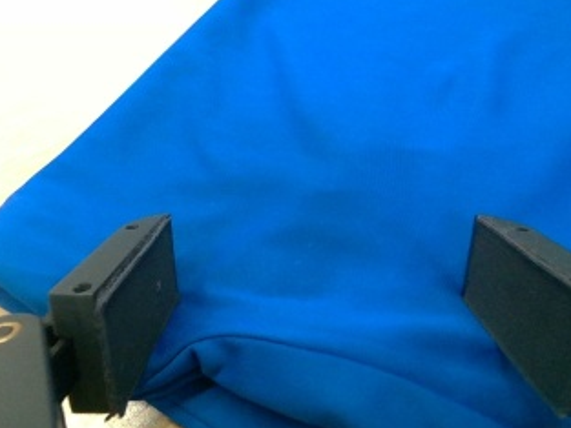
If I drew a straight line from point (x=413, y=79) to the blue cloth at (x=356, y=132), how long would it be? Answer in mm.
approximately 36 millimetres
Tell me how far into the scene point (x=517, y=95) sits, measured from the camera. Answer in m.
approximately 0.131 metres
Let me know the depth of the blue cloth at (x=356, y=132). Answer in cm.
approximately 12.0 centimetres
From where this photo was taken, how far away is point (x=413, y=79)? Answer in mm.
approximately 137 millimetres
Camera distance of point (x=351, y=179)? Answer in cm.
approximately 10.8 centimetres
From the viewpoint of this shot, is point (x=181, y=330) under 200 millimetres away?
yes
